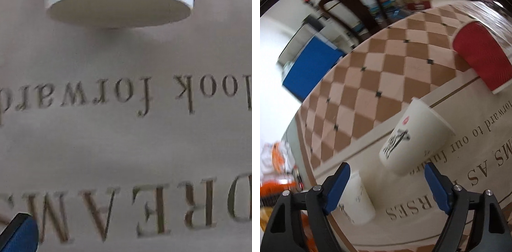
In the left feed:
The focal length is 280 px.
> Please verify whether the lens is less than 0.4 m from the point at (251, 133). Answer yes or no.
Yes
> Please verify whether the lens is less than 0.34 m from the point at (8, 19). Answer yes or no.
Yes
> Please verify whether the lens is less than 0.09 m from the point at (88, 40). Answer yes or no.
No
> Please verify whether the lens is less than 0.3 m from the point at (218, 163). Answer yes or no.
Yes
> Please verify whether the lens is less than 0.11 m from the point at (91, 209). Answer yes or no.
No
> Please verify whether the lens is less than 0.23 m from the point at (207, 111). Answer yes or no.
Yes
